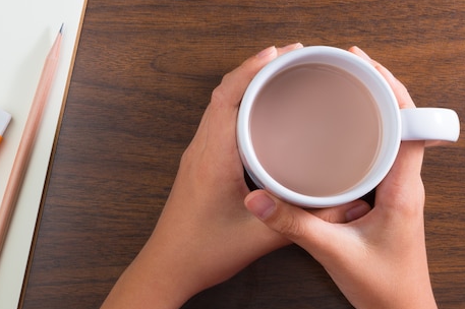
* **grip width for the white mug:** 7.3 centimetres
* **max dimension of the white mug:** 10.7 centimetres
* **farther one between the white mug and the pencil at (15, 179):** The pencil
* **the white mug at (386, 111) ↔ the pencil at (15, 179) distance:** 23.2 centimetres
